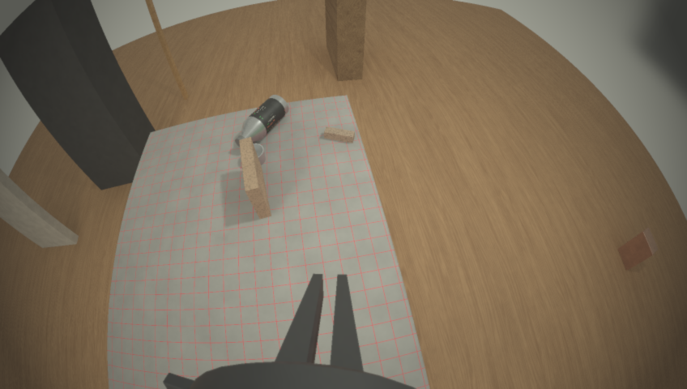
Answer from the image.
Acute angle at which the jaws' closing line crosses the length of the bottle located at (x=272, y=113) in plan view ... 64 deg
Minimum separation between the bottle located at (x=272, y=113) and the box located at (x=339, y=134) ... 11.7 cm
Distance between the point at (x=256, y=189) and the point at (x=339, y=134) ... 25.6 cm
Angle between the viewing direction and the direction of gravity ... 33 deg
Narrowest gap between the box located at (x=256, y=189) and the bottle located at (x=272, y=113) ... 5.3 cm
